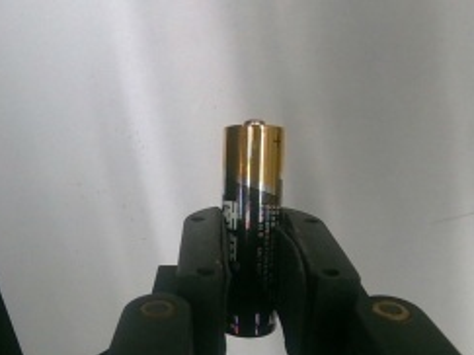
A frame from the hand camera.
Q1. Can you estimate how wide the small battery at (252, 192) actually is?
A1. approximately 11 millimeters

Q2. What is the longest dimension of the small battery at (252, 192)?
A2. approximately 52 millimeters

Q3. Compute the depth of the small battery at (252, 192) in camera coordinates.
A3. approximately 98 millimeters

